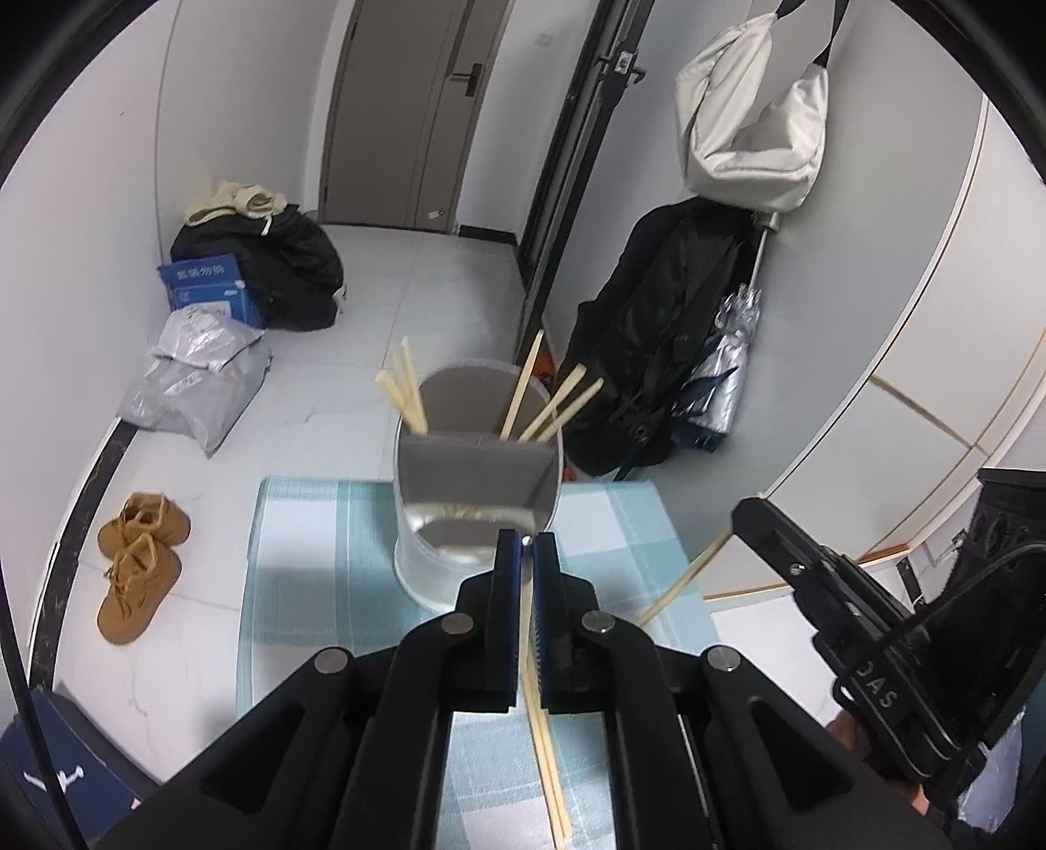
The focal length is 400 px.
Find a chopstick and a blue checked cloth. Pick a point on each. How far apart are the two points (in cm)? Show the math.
Chopstick: pixel (575, 376), depth ~ 26.0 cm
Blue checked cloth: pixel (321, 582), depth ~ 30.3 cm
Offset across the image ~ 26.5 cm
Depth offset = 30.3 - 26.0 = 4.3 cm
Total distance = sqrt(offset across the image**2 + depth offset**2) = sqrt(26.5**2 + 4.3**2) = 26.8 cm
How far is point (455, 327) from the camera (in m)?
1.439
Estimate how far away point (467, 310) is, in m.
1.555
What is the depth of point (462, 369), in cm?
26.9
